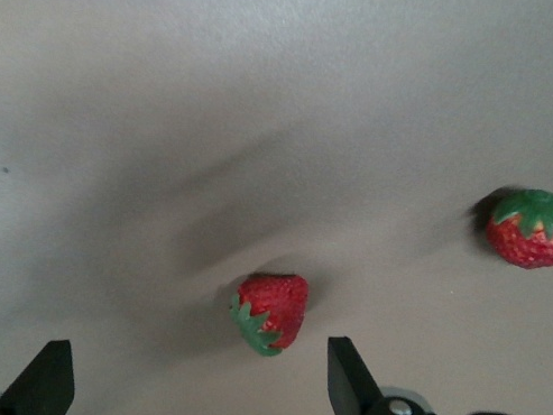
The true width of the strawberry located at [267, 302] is 1.2 inches.
